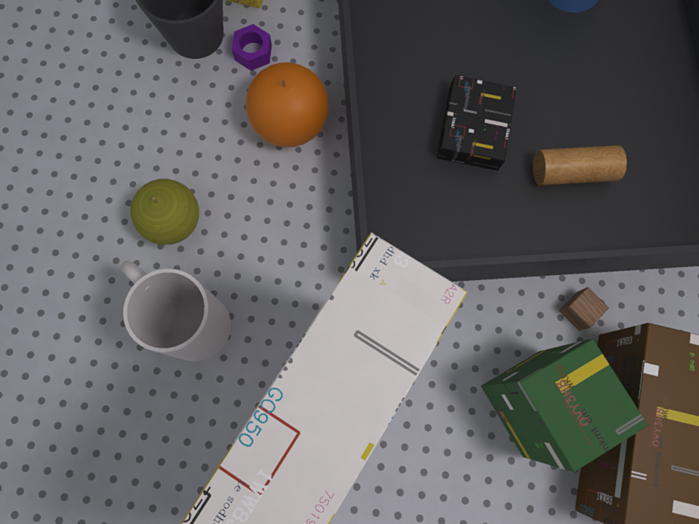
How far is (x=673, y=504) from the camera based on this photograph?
18.69 inches

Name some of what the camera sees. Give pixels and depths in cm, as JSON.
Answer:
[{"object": "mug", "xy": [174, 314], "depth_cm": 58.8}]

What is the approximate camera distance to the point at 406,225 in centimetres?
61.7

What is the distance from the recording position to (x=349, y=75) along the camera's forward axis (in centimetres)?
57.4

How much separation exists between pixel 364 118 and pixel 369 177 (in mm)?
67

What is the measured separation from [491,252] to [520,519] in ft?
0.836

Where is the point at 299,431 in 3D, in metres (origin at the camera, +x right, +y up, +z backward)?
(-0.024, -0.081, -0.287)

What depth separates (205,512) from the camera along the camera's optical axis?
0.909ft

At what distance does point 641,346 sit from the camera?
1.673 ft

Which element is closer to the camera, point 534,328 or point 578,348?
point 578,348

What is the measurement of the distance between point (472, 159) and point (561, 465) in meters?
0.306

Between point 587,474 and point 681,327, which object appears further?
point 681,327

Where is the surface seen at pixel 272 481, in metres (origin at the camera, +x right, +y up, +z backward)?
(-0.036, -0.103, -0.281)

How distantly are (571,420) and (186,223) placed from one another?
37.6 cm

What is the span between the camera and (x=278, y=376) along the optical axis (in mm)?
292

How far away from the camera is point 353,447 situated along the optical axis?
0.937ft

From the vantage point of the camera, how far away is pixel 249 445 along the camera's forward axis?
284mm

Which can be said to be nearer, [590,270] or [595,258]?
[595,258]
